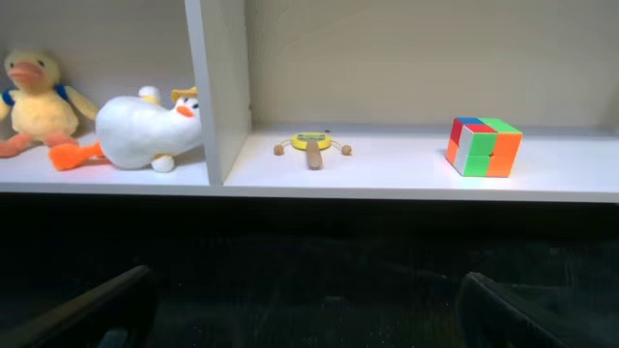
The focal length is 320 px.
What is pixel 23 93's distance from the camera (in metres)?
0.376

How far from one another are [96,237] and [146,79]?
21.2 centimetres

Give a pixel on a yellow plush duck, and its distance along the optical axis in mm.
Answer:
[37,101], 377 mm

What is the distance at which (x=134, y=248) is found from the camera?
0.355 metres

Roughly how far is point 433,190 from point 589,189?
0.155 metres

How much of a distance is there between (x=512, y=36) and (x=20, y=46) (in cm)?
63.9

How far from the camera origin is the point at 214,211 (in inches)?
16.42

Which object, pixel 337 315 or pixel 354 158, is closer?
pixel 337 315

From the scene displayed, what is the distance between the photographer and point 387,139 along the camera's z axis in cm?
42.7

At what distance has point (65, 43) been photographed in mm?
401

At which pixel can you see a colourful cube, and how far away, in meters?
(483, 146), 0.314 meters

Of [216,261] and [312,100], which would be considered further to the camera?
[312,100]

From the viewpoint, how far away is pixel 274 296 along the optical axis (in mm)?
297

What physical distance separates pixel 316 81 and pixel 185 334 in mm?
339

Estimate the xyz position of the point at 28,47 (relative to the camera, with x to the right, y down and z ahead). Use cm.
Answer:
(-35.5, -16.5, 40.1)

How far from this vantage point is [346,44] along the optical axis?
42.1 cm

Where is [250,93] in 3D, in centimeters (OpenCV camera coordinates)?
(-8.1, -11.8, 44.5)

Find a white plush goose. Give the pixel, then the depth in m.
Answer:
(146, 130), 0.310 m

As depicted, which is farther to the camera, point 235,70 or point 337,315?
point 235,70

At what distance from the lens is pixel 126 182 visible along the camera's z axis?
1.021ft

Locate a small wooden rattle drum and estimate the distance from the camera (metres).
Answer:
(312, 146), 0.382 metres
